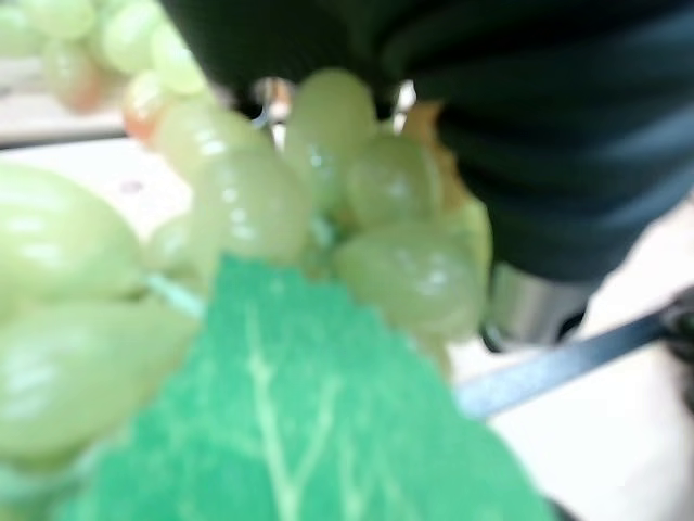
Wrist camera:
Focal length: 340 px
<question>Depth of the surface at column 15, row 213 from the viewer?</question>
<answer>2.4 inches</answer>
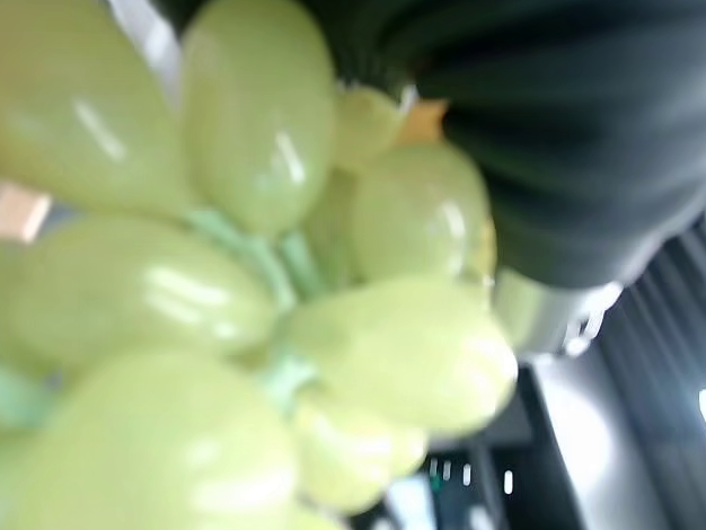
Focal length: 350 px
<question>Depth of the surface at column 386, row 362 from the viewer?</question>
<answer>2.1 inches</answer>
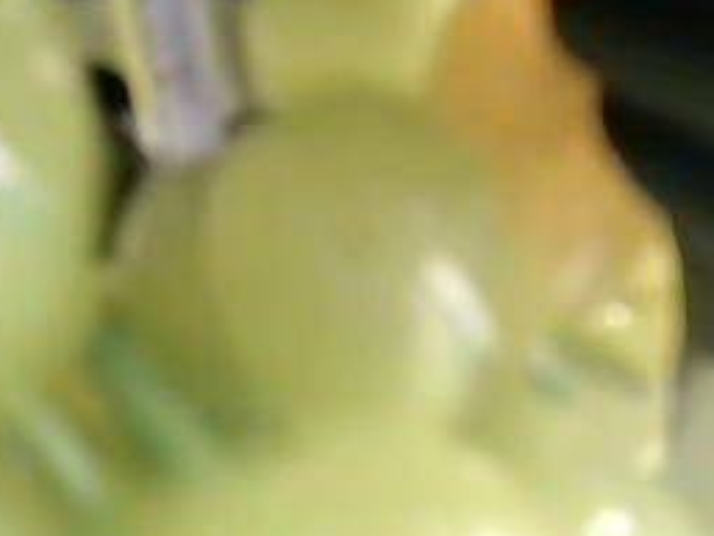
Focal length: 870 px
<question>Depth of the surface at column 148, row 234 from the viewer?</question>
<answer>2.7 inches</answer>
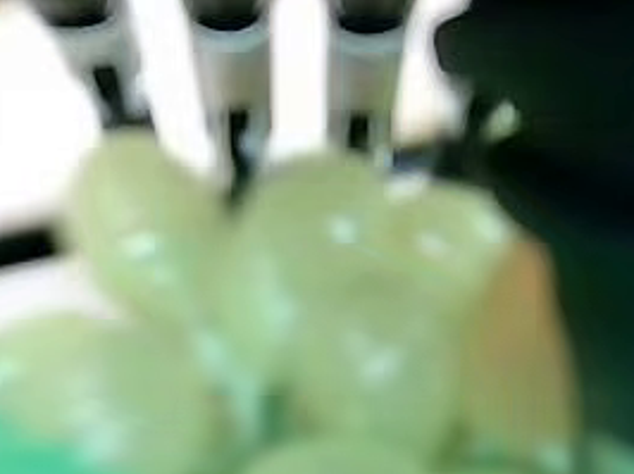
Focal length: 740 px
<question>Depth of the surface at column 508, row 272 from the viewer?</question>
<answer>4.3 inches</answer>
